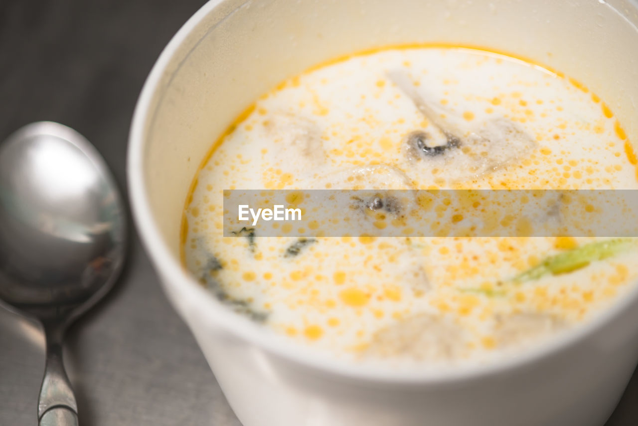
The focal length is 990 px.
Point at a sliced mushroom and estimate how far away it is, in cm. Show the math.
Pixel: (460, 138)
Edge pixels: (388, 76), (515, 159)
Span in the image = √((515 - 388)² + (159 - 76)²) = 152 px
Real span ≈ 3.9 cm
Depth = focal length · real span / span in the image = 990 · 3.9 / 152 = 25.4 cm
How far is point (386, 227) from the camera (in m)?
0.236
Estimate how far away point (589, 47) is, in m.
0.257
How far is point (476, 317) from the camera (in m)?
0.216
